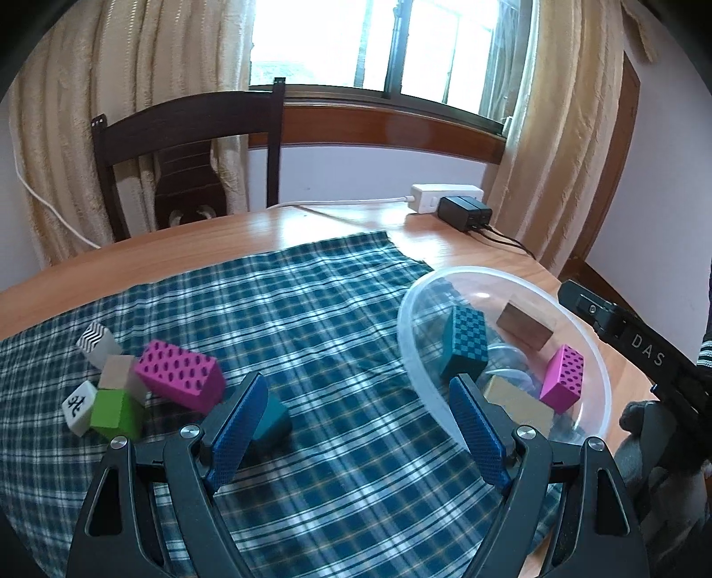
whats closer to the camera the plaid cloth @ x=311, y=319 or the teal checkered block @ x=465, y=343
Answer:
The teal checkered block.
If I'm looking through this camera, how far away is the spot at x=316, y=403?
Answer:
18.0 cm.
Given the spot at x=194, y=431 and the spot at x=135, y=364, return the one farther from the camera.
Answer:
The spot at x=135, y=364.
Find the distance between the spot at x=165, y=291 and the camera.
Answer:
23.8 cm.
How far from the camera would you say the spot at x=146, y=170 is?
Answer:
40.4 cm.
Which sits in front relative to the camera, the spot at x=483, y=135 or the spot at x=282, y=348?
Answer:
The spot at x=282, y=348.
